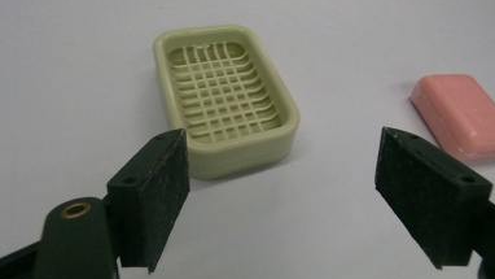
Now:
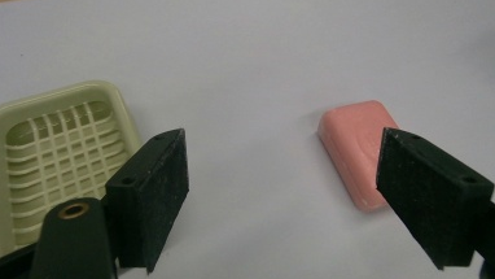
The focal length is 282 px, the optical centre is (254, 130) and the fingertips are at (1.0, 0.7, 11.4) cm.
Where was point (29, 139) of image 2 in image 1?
[183, 62]
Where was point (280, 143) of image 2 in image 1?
[378, 101]
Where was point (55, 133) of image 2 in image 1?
[201, 61]
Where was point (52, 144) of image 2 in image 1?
[200, 68]
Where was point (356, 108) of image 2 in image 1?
[451, 77]
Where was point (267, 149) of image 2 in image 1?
[368, 104]
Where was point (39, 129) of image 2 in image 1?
[189, 56]
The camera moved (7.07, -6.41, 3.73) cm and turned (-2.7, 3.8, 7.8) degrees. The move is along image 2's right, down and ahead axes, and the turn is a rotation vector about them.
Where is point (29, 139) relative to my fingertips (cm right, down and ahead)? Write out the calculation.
In image 1: (183, 62)
Lens distortion: small
With the camera's turn undone = (183, 62) rotated by (2.7, -3.8, -7.8) degrees = (152, 58)
Parallax in x = 152 - 29 = 123 px
Pixels from centre = 152 - 254 = -102 px
Depth = (focal length * move right - pixels from centre * move ahead) / parallax = (282 * 7.07 - (-102) * 3.73) / 123 = (1993.74 - (-380.46)) / 123 = 2374.2 / 123 = 19.3 cm
Right of the camera ≈ -15.6 cm
Down from the camera ≈ 0.7 cm
Offset = (right, down, depth) - fingertips = (-15.6, 0.7, 19.3) - (1.0, 0.7, 11.4) = (-16.6, 0.0, 7.9) cm
Would the fingertips close on that exact spot? no
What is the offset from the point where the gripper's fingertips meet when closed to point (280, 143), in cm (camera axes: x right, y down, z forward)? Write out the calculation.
In image 1: (378, 101)
Lens distortion: small
With the camera's turn undone = (378, 101) rotated by (2.7, -3.8, -7.8) degrees = (351, 73)
Parallax in x = 351 - 280 = 71 px
Pixels from centre = 351 - 254 = 97 px
Depth = (focal length * move right - pixels from centre * move ahead) / parallax = (282 * 7.07 - 97 * 3.73) / 71 = (1993.74 - 361.81) / 71 = 1631.93 / 71 = 23.0 cm
Right of the camera = (x - centre x) * depth / focal length = (280 - 254) * 23.0 / 282 = 2.1 cm
Down from the camera = (y - centre y) * depth / focal length = (143 - 130) * 23.0 / 282 = 1.1 cm
Offset = (right, down, depth) - fingertips = (2.1, 1.1, 23.0) - (1.0, 0.7, 11.4) = (1.1, 0.4, 11.6) cm
Would the fingertips close on that exact spot? no
